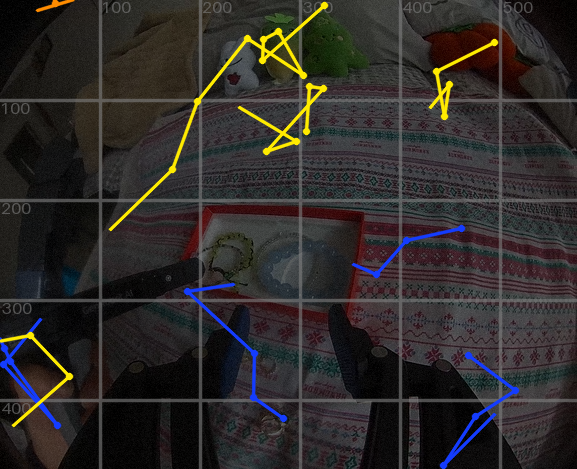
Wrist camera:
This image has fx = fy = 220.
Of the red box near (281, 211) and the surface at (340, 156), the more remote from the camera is the surface at (340, 156).
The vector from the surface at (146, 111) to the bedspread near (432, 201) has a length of ninety-four centimetres.
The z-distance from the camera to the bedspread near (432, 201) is twenty-one centimetres.
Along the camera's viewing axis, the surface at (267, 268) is twenty centimetres out.
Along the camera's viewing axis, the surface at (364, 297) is twenty centimetres out.
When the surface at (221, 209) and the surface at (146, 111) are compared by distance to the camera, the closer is the surface at (221, 209).
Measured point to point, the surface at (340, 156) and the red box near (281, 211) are thirteen centimetres apart.
